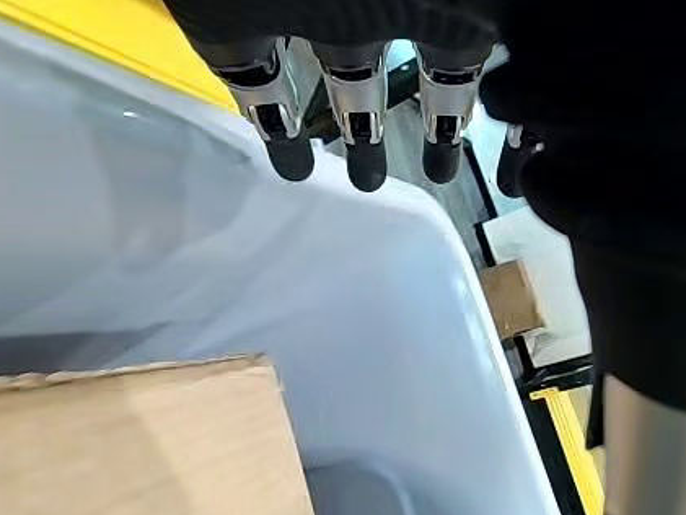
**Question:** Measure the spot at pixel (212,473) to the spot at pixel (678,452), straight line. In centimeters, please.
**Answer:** 19.2 cm or so.

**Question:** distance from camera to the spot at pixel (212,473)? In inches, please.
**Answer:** About 8.3 in from the camera.

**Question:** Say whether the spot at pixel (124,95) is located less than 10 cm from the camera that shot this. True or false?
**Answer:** False

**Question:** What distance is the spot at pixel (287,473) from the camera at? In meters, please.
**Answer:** The depth is 0.244 m.

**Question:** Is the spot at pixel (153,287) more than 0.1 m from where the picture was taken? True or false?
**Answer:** True

